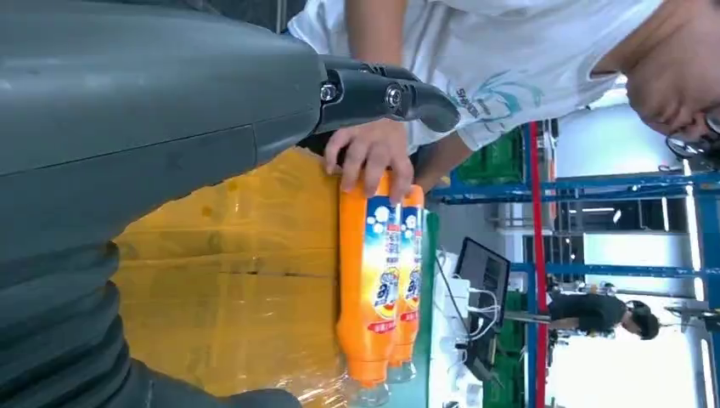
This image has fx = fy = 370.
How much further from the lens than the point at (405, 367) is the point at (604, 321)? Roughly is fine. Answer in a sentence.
The point at (604, 321) is 247 cm farther back.
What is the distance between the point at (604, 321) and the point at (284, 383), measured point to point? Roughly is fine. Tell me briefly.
~340 cm
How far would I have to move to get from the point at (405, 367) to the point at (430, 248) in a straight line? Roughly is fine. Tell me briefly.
Around 33 cm.
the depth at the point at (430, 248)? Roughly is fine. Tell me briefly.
About 81 cm from the camera.
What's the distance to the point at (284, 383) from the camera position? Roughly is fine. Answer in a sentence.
It's about 39 cm away.
